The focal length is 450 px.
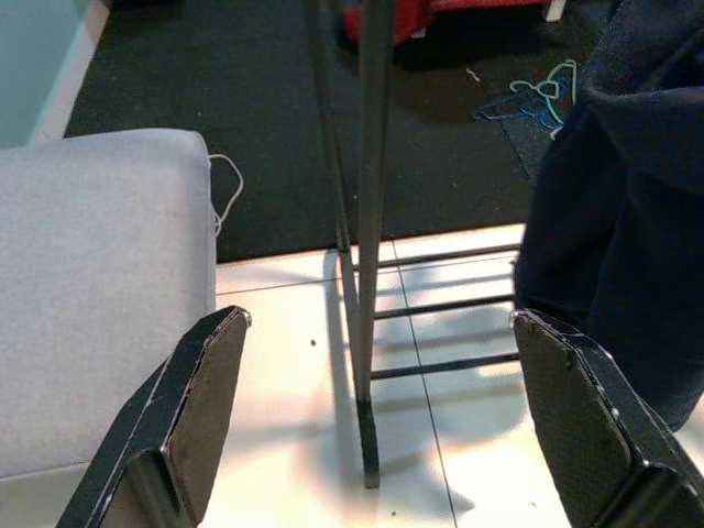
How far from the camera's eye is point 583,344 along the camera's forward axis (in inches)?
3.35

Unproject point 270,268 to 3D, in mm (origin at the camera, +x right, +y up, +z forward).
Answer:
(-198, -13, 1041)

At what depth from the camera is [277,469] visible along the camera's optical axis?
2.634 feet

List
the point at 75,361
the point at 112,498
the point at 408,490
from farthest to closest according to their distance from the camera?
the point at 408,490
the point at 75,361
the point at 112,498

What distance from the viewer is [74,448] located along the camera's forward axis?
51.4 centimetres

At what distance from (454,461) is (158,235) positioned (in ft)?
2.04

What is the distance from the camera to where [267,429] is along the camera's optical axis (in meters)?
0.84

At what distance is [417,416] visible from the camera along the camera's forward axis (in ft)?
2.77

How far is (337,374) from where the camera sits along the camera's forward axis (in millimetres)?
900

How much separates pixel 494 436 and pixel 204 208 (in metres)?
0.64

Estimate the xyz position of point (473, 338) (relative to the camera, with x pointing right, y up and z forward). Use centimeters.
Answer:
(24.5, -15.6, 93.4)

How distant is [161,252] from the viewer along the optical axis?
629 mm

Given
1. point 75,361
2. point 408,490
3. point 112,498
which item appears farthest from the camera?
point 408,490

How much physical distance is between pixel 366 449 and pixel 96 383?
399 mm

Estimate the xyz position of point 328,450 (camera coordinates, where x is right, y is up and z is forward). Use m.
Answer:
(-0.050, -0.342, 0.819)

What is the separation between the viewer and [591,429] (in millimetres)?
75

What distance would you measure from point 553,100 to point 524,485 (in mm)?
1070

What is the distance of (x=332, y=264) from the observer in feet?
3.45

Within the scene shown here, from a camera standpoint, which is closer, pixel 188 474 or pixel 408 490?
pixel 188 474

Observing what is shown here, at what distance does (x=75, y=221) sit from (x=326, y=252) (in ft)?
1.75

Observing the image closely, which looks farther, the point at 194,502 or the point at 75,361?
the point at 75,361
